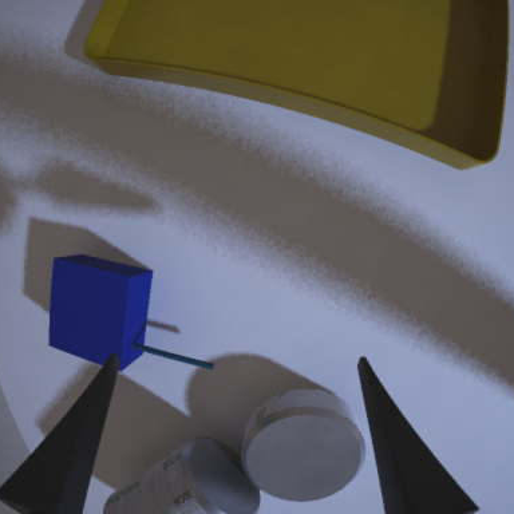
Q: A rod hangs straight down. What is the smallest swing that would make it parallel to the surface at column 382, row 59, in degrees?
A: 90
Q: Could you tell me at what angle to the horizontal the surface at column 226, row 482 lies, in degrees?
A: 90
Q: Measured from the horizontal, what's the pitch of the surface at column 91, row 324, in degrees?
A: 0
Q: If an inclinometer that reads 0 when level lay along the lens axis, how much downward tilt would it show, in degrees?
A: 83
